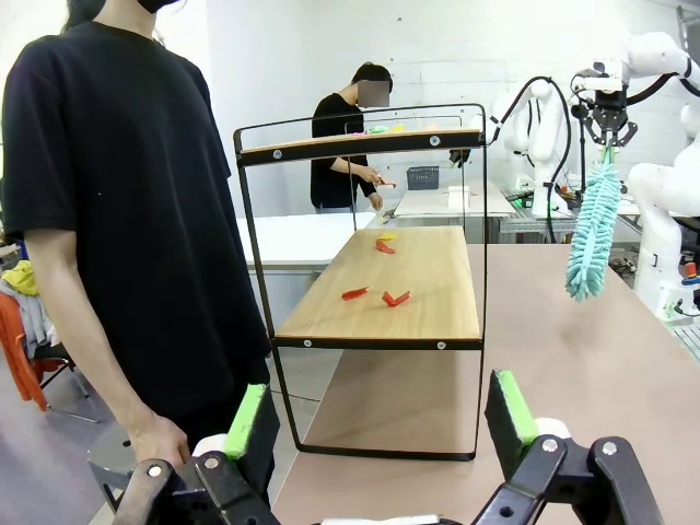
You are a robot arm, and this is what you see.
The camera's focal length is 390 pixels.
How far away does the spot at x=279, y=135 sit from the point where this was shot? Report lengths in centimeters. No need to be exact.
256 centimeters.
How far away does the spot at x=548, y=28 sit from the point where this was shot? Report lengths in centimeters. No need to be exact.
269 centimeters.
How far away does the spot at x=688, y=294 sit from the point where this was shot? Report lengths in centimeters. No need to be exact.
78 centimeters.
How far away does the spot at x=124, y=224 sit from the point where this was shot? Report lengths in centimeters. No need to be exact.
44 centimeters.
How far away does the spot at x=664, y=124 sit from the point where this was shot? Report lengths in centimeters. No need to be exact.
277 centimeters.
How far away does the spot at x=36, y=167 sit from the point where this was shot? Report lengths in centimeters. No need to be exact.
32 centimeters.
